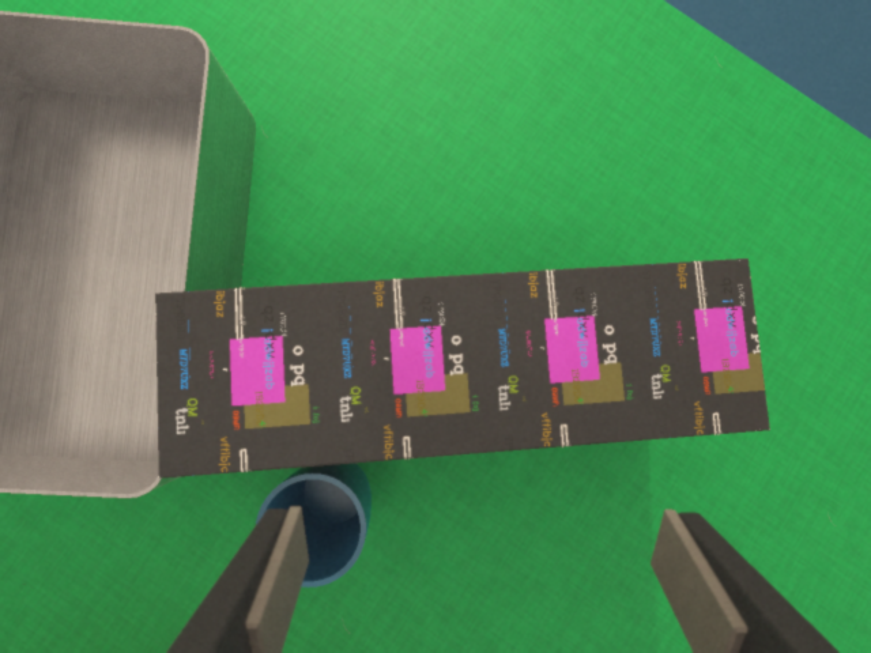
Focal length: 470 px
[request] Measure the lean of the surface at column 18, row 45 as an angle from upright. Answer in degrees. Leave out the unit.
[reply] 0
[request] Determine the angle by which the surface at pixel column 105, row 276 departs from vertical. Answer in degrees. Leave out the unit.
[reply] 90
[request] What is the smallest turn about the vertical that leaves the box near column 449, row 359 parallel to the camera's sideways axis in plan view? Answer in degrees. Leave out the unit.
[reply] 4
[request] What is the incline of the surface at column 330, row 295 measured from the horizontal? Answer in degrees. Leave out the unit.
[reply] 0
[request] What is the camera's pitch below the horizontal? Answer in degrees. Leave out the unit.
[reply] 84
